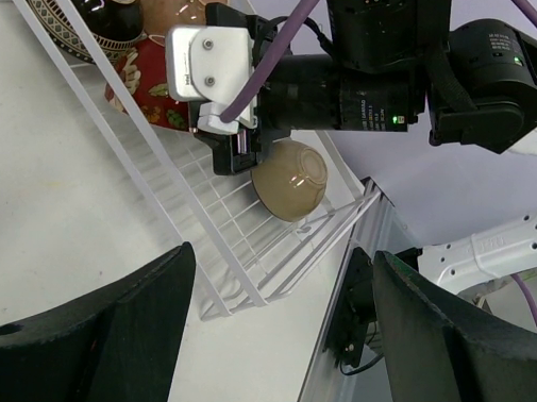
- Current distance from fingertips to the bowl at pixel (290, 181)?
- Something like 14.4 inches.
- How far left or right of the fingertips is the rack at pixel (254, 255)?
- I'd say 2.1 inches to the left.
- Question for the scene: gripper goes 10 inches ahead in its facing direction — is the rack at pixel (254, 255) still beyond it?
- No
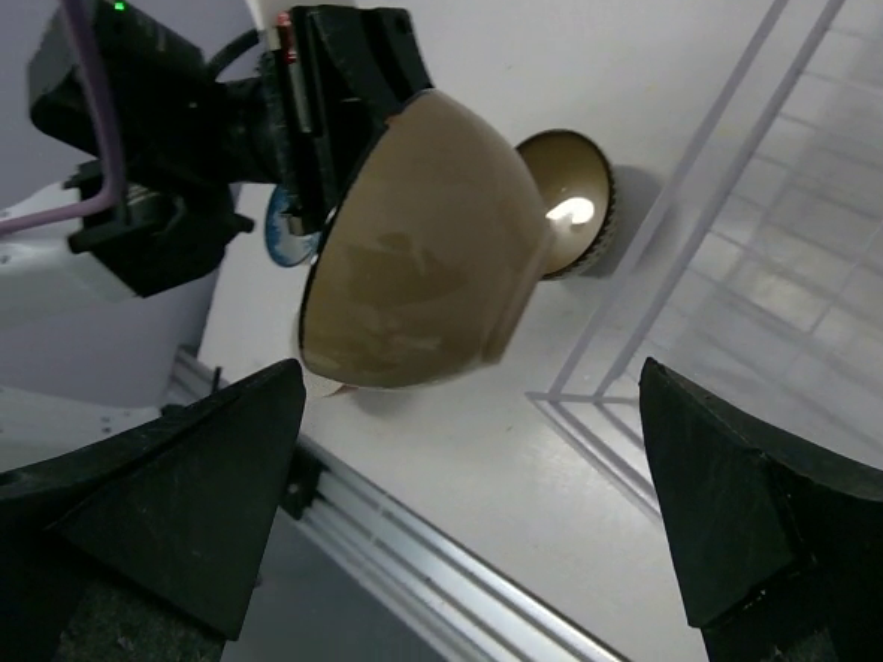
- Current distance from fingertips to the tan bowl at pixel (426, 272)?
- Something like 1.5 inches.
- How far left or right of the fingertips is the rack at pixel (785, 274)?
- I'd say 7.6 inches to the right.
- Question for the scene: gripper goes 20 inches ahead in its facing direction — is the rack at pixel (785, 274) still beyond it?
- No
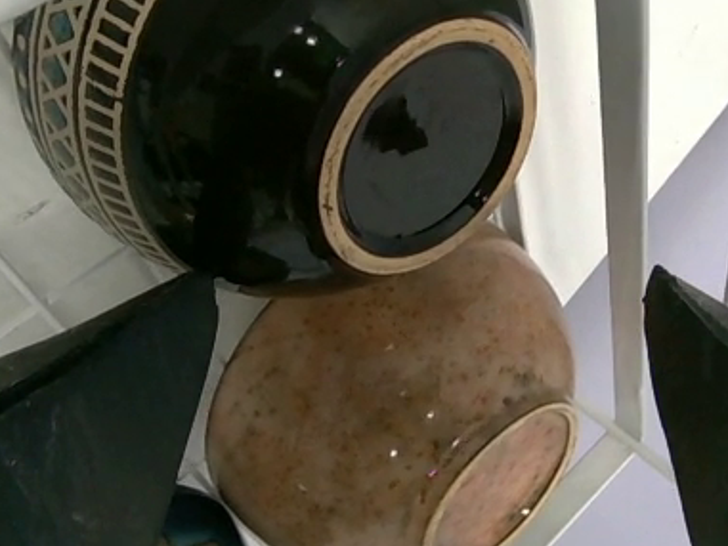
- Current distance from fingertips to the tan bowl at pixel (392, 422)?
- Something like 2.5 inches.
